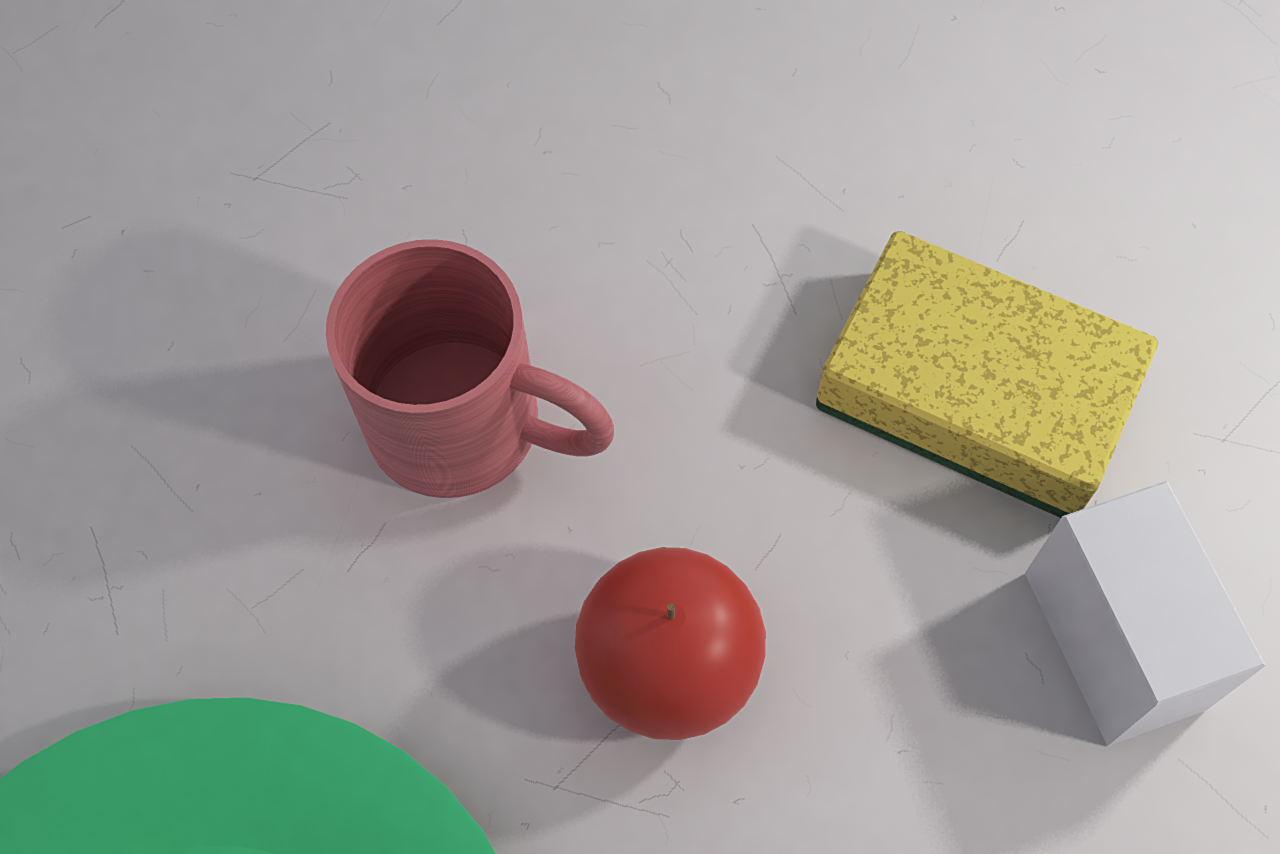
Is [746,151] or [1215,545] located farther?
[746,151]

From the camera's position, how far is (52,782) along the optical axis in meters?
0.54

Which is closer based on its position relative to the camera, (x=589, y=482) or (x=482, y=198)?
(x=589, y=482)

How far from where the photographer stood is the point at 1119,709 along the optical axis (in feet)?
1.74

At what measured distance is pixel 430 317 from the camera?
23.52 inches

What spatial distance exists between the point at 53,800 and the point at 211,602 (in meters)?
0.09

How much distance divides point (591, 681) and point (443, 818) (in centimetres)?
7.1

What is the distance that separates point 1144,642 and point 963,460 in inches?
4.25

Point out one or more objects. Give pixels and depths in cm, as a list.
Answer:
- sponge (986, 375): 57.6 cm

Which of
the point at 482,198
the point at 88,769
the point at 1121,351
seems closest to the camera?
the point at 88,769

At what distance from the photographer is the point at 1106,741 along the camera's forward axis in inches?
21.67

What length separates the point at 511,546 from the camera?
0.59 metres

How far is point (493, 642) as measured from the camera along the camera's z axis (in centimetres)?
57.0

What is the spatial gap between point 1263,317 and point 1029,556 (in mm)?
147

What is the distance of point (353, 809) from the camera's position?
53.4 centimetres

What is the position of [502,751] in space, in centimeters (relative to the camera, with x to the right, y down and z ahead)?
(-5.0, 11.7, 55.3)

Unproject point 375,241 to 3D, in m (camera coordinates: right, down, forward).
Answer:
(-0.111, -0.078, 0.643)

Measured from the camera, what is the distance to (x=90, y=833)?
21.00 inches
